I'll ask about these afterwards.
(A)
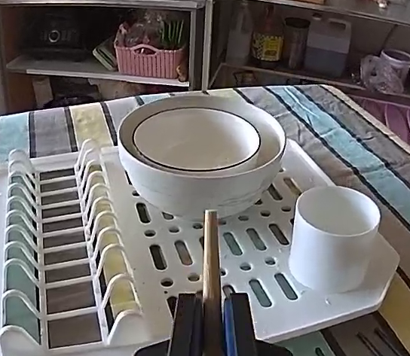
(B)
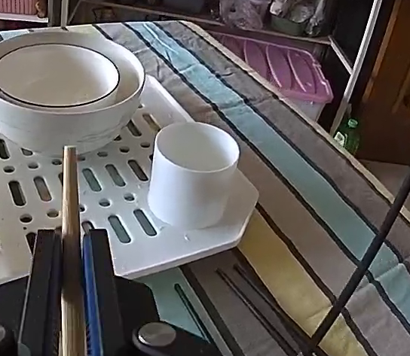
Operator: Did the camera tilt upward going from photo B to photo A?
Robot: yes
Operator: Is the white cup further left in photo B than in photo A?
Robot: yes
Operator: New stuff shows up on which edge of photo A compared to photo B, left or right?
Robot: left
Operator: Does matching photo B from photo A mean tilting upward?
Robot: no
